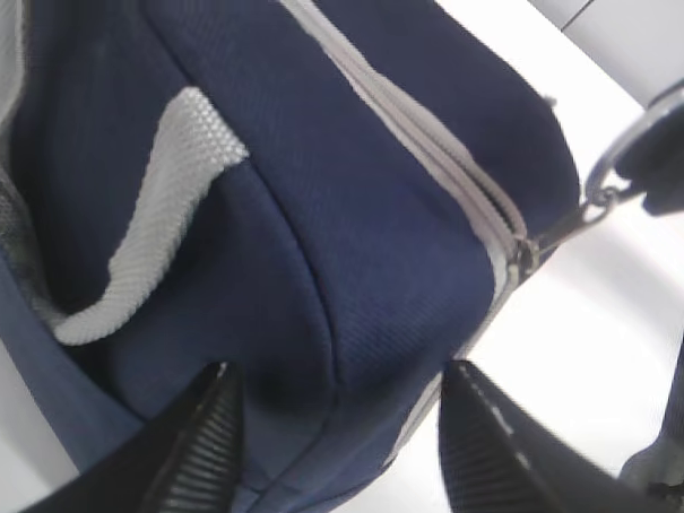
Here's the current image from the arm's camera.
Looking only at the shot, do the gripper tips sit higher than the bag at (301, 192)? no
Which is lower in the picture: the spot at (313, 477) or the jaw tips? the spot at (313, 477)
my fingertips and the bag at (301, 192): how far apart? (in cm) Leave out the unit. 4.8
